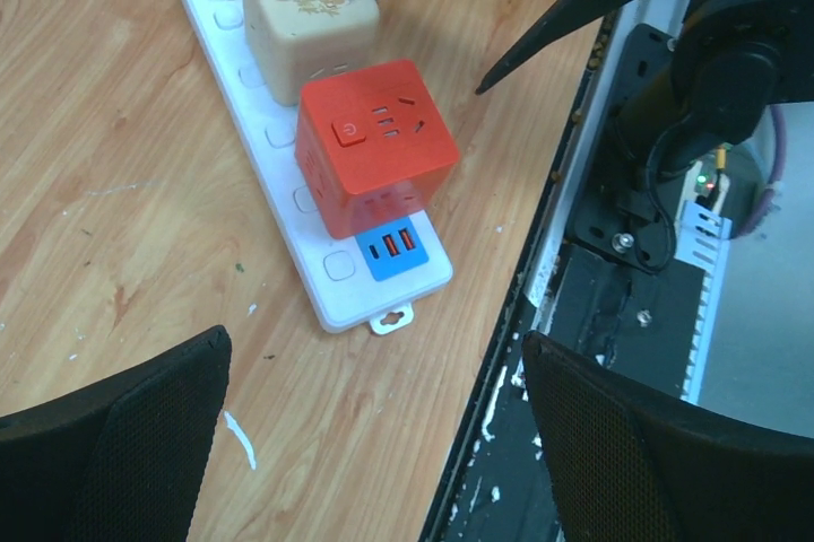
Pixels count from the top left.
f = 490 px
[request] Cutting a strip off one side of this photo to lose the white strip located at 235,426 but keep the red socket block located at 375,151, which side should I cut, left or right? Format: JSON
[reply] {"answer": "left"}
[request] Would shifting the white strip located at 235,426 to the left, in the camera's view, reduce its clearance from the red socket block located at 375,151? Format: JSON
[reply] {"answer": "no"}
[request] After a quarter turn clockwise of the image, which of the white strip located at 235,426 or the beige cube located at 312,36 lies closer to the left edge? Format: JSON
[reply] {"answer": "the white strip"}
[request] Turn the image upside down: which of the beige cube located at 312,36 or the white strip located at 235,426 would now appear lower? Format: JSON
[reply] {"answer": "the beige cube"}
